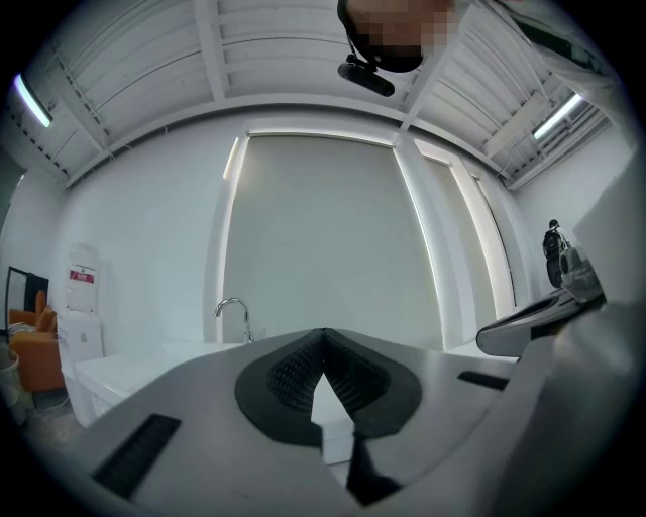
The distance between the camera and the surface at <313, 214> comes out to 98.9 centimeters.
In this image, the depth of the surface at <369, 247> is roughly 98.8 centimeters.
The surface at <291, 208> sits 97.8 centimeters from the camera.
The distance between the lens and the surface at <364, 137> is 125.8 centimeters.
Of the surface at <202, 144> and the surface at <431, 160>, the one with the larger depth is the surface at <431, 160>.
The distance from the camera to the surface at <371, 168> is 119.5 centimeters.
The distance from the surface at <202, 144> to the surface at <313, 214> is 109.9 centimeters.
